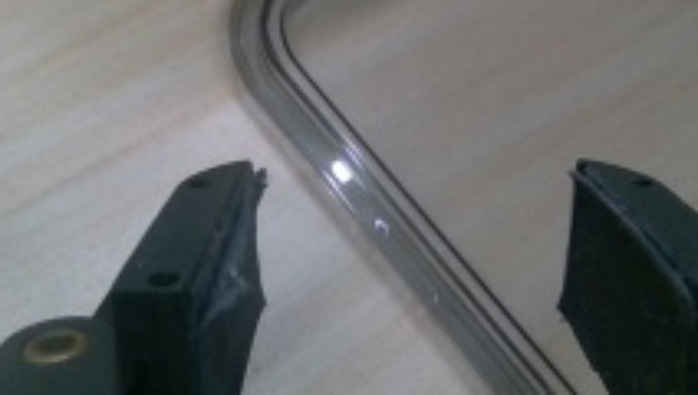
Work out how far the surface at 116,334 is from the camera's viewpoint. The camera is 71 millimeters from the surface at 116,334.
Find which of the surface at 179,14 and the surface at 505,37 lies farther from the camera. The surface at 505,37 lies farther out.
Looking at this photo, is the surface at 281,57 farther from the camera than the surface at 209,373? Yes.
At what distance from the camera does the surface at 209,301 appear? It's about 78 millimeters away.
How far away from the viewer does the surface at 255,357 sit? It's roughly 140 millimeters from the lens.
